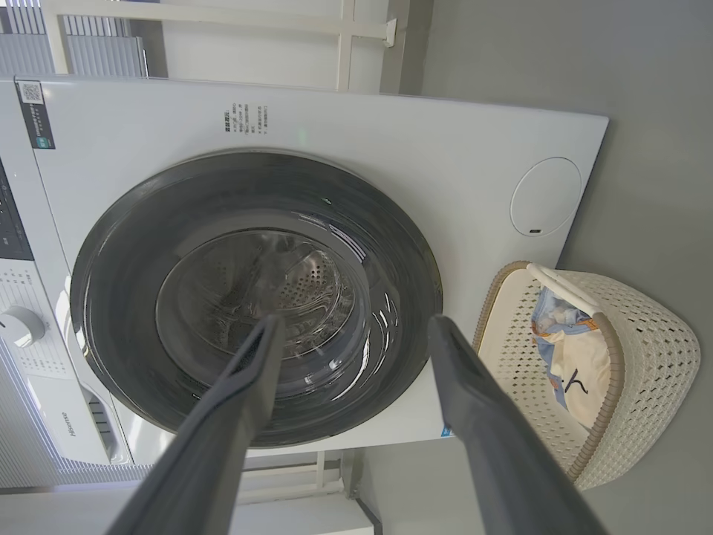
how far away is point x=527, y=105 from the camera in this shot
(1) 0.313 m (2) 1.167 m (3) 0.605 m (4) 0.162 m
(3) 0.605 m
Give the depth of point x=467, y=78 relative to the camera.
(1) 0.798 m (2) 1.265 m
(1) 0.798 m
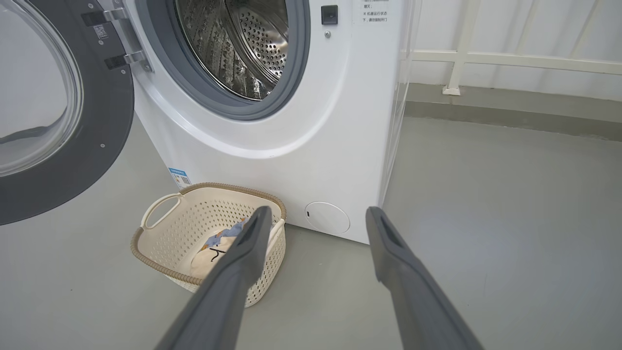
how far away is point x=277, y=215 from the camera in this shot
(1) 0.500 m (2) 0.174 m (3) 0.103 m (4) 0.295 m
(1) 0.500 m
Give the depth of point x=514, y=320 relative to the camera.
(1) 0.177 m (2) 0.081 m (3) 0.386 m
(3) 0.386 m
